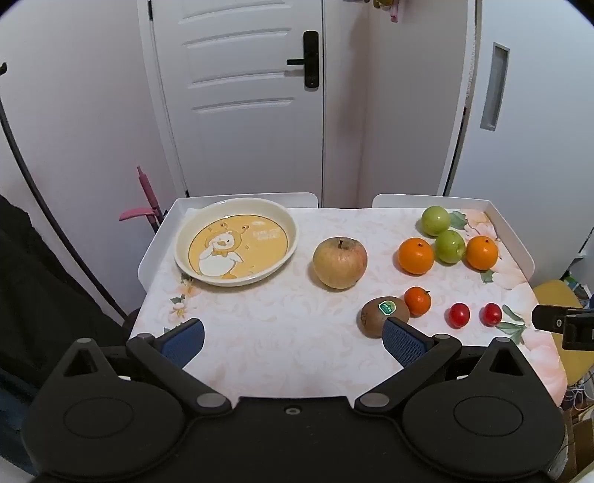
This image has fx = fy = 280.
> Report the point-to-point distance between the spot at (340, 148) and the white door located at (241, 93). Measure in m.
approx. 0.555 m
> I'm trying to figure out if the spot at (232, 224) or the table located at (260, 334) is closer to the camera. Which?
the table located at (260, 334)
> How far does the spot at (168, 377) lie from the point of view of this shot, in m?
approx. 0.067 m
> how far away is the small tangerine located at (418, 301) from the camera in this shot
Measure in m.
approx. 0.326 m
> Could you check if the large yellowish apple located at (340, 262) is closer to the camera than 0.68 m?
yep
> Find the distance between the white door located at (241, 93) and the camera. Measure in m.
approx. 1.100 m
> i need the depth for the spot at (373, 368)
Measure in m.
approx. 0.296 m
